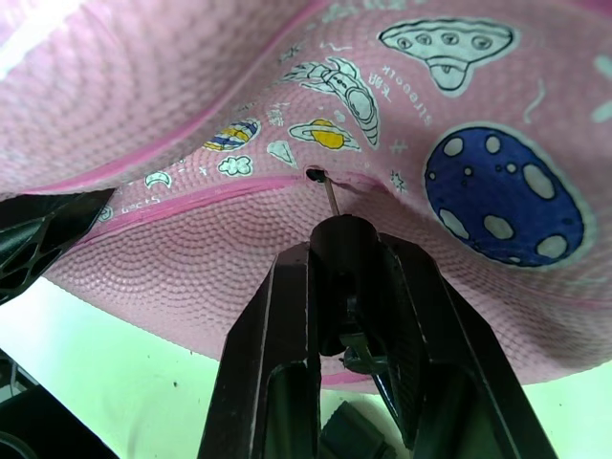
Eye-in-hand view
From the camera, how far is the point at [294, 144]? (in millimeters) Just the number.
102
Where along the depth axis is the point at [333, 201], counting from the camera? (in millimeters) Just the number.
108
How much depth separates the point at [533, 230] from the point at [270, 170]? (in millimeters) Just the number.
48
